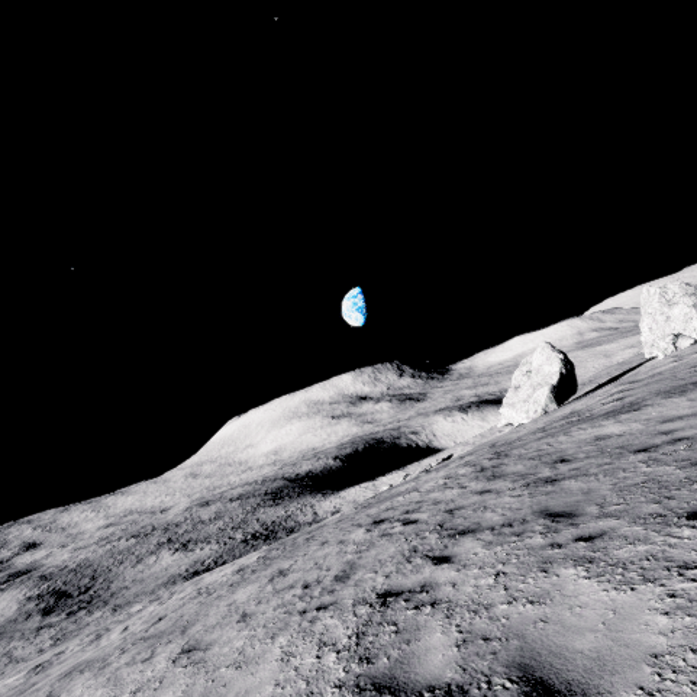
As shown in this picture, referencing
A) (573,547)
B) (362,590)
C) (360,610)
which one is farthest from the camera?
(362,590)

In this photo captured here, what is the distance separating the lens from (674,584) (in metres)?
3.77

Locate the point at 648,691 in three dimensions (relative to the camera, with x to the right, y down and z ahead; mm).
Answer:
(2016, 2318, 2762)

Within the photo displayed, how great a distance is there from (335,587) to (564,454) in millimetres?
6710

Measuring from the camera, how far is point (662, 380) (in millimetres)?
16634

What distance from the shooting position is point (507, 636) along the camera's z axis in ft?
13.3

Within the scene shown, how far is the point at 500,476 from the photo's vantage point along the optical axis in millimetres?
11661

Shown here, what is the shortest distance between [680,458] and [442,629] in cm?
514

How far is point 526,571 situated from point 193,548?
8172 cm

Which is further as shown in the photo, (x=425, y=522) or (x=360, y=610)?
(x=425, y=522)

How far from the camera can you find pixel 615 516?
576cm

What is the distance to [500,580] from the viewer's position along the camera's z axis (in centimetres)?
528

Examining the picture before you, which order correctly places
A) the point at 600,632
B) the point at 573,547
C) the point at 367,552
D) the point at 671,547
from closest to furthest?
1. the point at 600,632
2. the point at 671,547
3. the point at 573,547
4. the point at 367,552

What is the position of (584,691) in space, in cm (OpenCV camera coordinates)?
(170, 249, 300)

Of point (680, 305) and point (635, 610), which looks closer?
point (635, 610)

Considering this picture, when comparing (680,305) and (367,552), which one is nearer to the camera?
(367,552)

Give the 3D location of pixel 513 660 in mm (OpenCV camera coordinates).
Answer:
(1436, 2721, 3685)

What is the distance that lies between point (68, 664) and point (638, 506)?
1895 centimetres

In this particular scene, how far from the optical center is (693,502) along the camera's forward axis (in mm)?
5206

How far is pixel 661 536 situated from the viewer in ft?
15.3

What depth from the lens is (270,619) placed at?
24.8ft

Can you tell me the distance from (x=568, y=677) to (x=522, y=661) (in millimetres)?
486

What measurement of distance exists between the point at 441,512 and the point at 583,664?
23.4 ft
